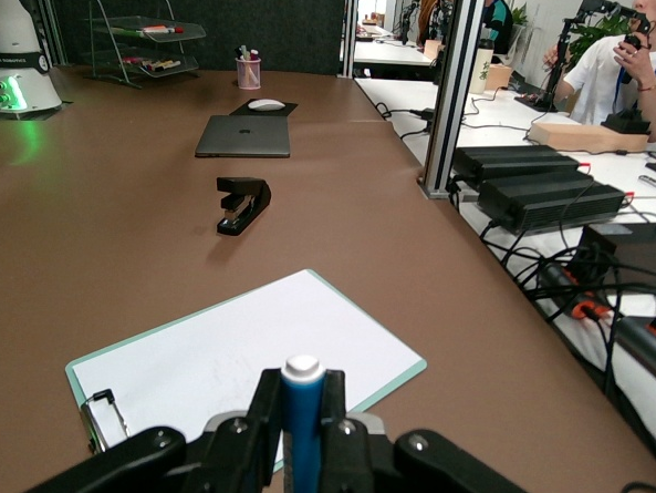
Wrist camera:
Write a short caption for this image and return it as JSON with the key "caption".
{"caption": "A robot gripper holding a blue object over a brown desk with a clipboard and a stapler"}
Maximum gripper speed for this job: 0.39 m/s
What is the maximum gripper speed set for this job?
0.39 m/s
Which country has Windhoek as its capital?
Namibia
What distance separates the marker at (303,411) from the camera? (in centimeters)
14.9 cm.
How far is it from the surface at (60,348) over to the marker at (303,411)? (in centimeters)
41.5 cm.
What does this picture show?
A black gripper holds a blue object with a white top above a brown desk, with office items on it and a cable-strewn white workbench alongside.
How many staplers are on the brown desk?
One
How far back from the lens is the surface at (160,471)? (in centimeters)
10.4 cm.
